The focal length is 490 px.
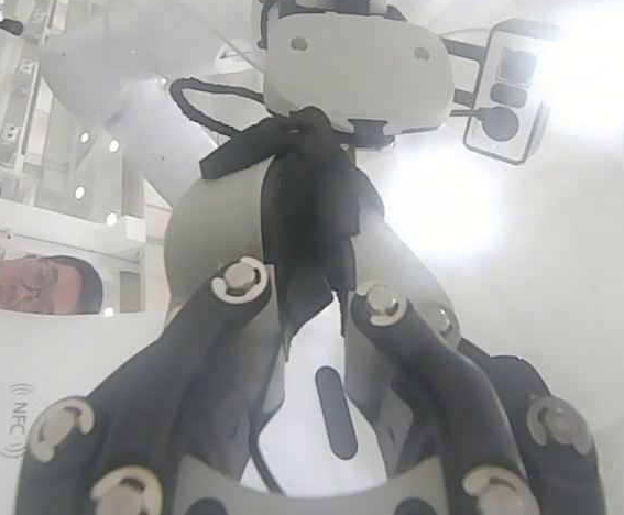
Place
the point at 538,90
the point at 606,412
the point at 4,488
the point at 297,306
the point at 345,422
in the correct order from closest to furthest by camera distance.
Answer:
the point at 297,306, the point at 538,90, the point at 4,488, the point at 345,422, the point at 606,412

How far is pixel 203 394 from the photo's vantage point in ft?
0.277

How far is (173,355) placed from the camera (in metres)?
0.085

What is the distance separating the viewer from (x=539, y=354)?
4.335 m

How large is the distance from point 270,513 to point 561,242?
458.8cm

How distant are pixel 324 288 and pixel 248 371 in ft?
0.120

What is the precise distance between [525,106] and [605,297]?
174.29 inches

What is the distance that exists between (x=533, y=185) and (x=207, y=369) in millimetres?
4609

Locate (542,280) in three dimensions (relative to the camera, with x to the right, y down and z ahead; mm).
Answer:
(1981, 148, 4246)

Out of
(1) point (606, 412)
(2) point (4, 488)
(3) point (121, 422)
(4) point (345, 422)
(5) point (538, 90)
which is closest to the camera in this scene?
(3) point (121, 422)

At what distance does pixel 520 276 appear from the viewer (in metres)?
4.340

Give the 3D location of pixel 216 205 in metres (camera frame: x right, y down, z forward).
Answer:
(-0.023, -0.014, 0.118)

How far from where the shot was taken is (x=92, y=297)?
105.0 centimetres

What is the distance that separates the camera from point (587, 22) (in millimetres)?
3899

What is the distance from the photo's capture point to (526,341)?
4.381 meters

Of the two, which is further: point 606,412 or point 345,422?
point 606,412

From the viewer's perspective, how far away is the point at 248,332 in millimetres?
93

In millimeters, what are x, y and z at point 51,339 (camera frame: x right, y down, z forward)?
(-161, 46, 322)

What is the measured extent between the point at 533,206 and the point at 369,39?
452.3 centimetres

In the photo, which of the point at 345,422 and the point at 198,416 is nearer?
the point at 198,416

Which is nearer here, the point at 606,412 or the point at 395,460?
the point at 395,460

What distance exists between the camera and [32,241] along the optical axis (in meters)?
6.119

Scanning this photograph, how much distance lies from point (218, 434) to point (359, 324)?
0.097 ft
